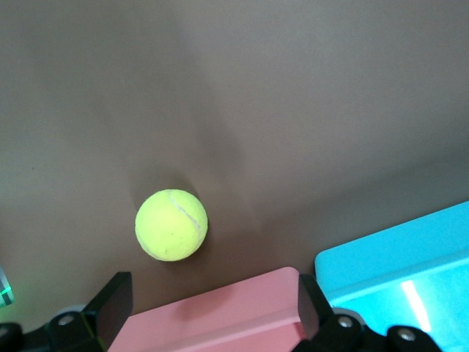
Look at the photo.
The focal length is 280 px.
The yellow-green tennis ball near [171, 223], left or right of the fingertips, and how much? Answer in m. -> Estimate: 0.044 m to the left.
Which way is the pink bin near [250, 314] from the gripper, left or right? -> Right!
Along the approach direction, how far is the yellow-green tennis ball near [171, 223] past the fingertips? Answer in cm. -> Around 8.5 cm to go.
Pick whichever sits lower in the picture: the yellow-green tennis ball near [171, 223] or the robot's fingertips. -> In the picture, the robot's fingertips appear lower than the yellow-green tennis ball near [171, 223].
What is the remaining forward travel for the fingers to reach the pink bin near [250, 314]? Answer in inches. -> It's 1.7 in.
